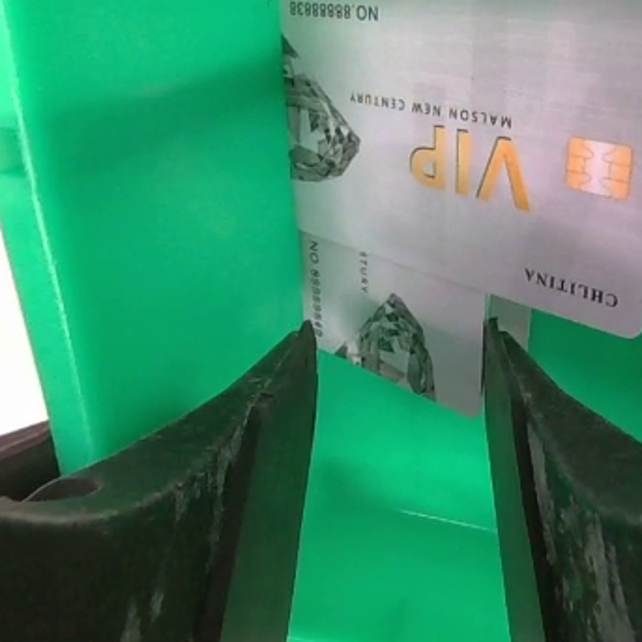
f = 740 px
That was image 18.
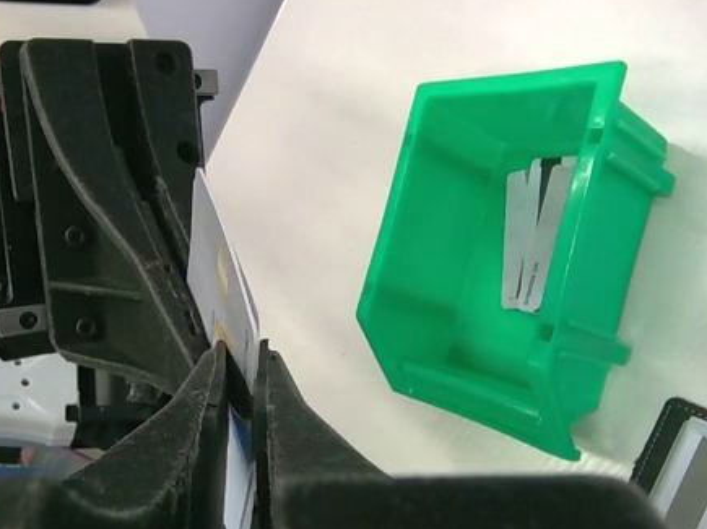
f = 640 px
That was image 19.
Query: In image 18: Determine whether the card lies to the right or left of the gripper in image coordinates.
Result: right
